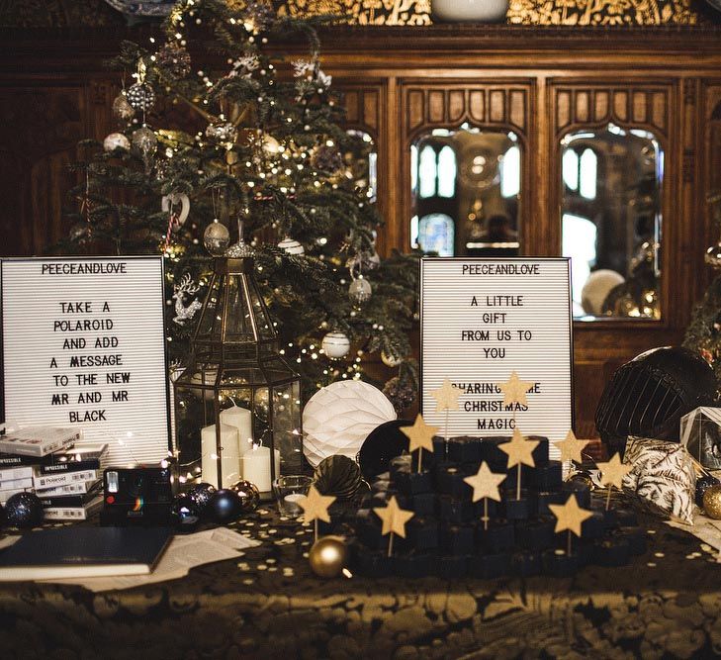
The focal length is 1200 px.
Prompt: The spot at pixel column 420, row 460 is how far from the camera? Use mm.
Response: 1896 millimeters from the camera.

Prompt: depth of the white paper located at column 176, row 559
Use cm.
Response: Looks like 186.3 centimeters.

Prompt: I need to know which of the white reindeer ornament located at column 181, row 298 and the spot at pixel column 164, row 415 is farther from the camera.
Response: The white reindeer ornament located at column 181, row 298 is further.

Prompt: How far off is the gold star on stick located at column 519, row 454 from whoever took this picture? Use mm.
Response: The camera is 1846 millimeters from the gold star on stick located at column 519, row 454.

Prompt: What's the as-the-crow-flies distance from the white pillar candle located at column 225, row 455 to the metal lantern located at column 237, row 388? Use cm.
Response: Approximately 12.1 centimeters.

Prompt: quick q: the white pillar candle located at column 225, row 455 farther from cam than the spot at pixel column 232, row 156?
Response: no

